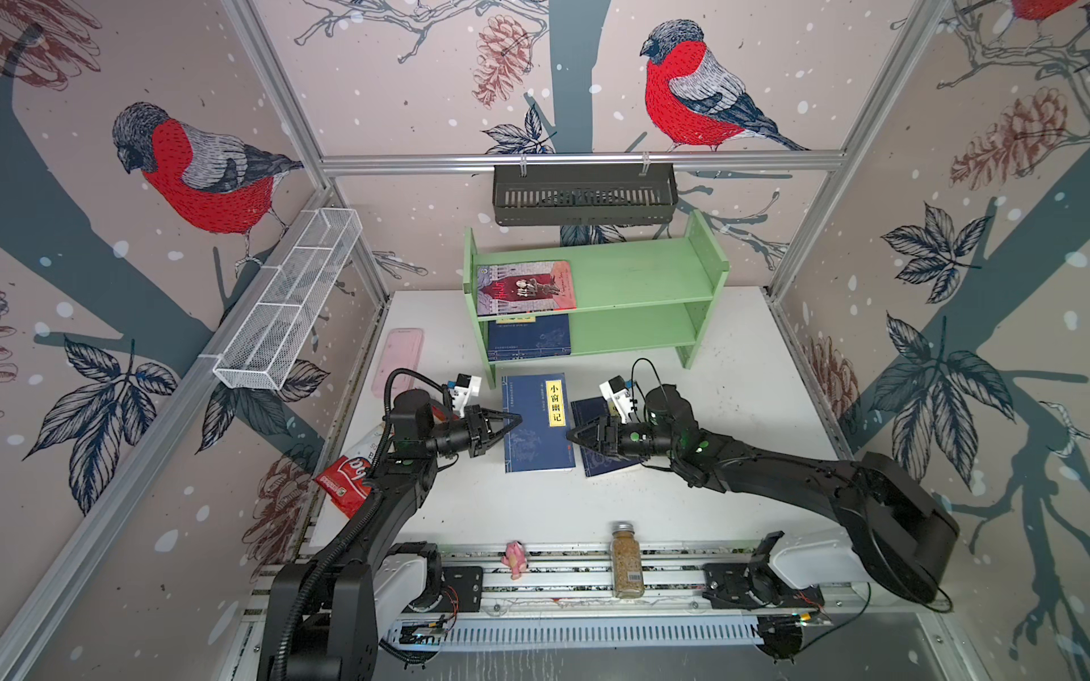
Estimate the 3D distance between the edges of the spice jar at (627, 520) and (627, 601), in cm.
12.9
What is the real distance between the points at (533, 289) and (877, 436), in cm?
78.8
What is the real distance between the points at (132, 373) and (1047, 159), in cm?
125.6
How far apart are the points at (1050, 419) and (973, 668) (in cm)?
45.4
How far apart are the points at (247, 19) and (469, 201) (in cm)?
50.1
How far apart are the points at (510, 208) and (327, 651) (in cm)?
80.4
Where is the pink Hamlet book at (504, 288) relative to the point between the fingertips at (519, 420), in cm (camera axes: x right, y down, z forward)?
-3.7, -25.6, 7.0
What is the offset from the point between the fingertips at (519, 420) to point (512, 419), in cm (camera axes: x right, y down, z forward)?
-1.2, -0.5, -1.0
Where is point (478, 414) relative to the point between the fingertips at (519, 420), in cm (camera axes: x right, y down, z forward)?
-6.7, -2.3, -5.2
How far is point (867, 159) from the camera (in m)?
0.912
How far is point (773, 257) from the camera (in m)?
1.190
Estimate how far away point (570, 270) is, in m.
0.881
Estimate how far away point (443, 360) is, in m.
1.075
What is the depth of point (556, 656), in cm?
68.4
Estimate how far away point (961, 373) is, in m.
0.677
